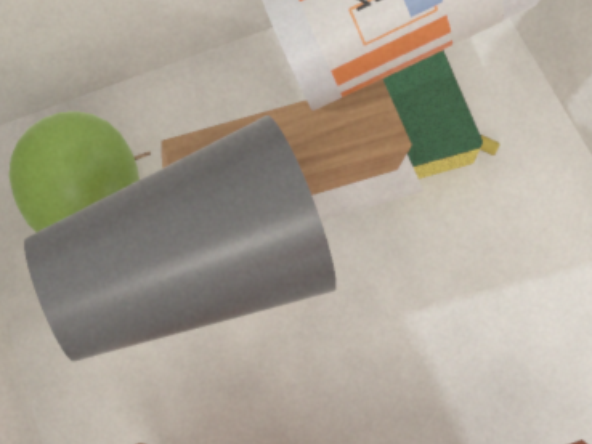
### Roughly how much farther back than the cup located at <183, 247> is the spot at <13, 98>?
approx. 21.7 cm

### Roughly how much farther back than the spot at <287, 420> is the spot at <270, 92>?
approx. 8.4 cm

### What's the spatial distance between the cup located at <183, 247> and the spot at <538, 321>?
approx. 26.8 cm

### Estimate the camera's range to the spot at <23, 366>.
approx. 50.9 cm

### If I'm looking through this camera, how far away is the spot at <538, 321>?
approx. 52.4 cm

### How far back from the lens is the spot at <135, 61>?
approx. 57.2 cm

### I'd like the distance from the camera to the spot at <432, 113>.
approx. 54.5 cm

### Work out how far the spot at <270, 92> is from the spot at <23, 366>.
approx. 23.8 cm

